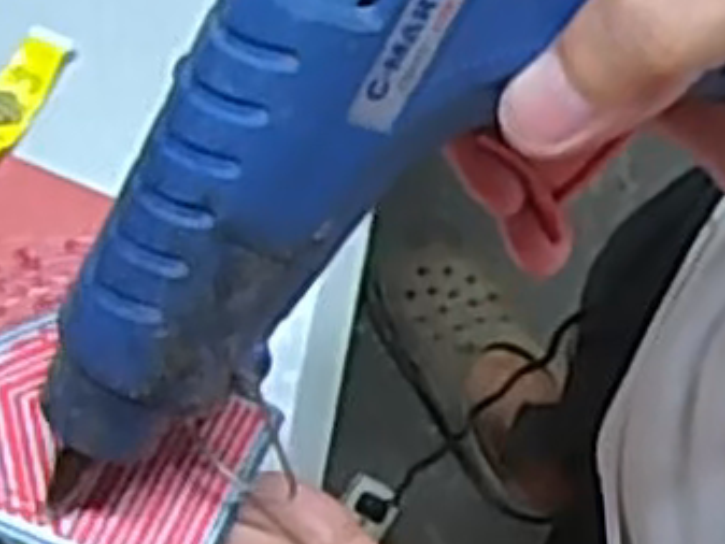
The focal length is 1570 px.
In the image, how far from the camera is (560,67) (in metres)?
0.277

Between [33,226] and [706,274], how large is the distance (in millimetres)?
272

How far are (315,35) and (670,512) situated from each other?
9.90 inches

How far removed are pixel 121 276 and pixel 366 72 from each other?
0.058 meters

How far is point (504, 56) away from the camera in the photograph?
0.914 ft

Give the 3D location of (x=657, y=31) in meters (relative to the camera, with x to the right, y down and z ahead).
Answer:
(0.048, -0.039, 0.266)

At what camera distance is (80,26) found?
644mm

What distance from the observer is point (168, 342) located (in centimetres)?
28.3

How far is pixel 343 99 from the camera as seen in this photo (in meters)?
0.268

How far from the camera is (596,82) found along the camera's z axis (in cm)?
27.2

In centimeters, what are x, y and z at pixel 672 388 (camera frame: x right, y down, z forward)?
(9.4, 3.6, 48.7)

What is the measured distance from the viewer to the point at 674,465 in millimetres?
471

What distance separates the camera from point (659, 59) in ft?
0.878

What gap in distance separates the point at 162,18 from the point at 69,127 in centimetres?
6.0

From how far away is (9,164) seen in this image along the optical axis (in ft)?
2.057

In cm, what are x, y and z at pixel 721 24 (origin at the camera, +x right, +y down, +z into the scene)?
(5.9, -4.0, 26.8)

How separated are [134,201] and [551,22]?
0.079m
